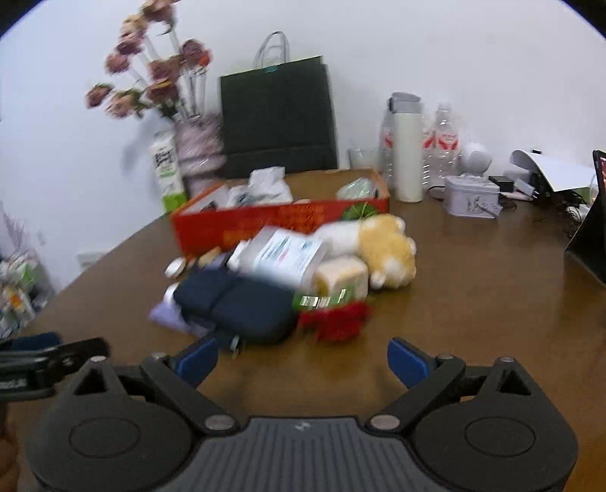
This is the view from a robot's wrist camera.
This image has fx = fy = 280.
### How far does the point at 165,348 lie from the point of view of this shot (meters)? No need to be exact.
0.24 m

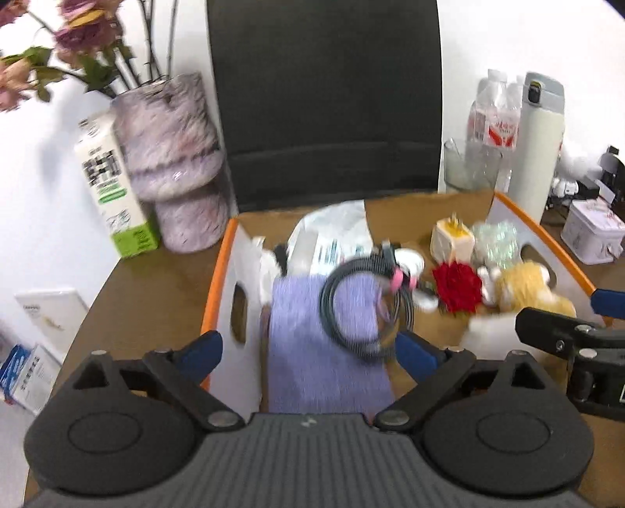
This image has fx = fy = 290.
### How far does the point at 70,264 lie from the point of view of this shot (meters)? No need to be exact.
0.54 m

